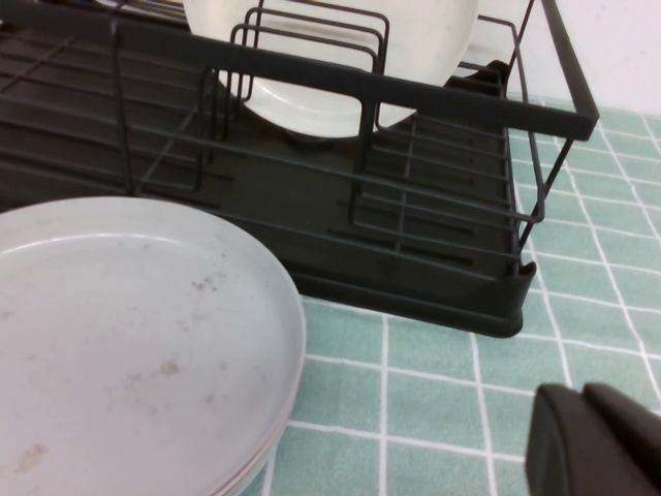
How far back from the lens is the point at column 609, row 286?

39.9 centimetres.

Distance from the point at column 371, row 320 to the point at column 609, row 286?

16.6 centimetres.

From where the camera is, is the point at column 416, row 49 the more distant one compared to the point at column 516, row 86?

No.

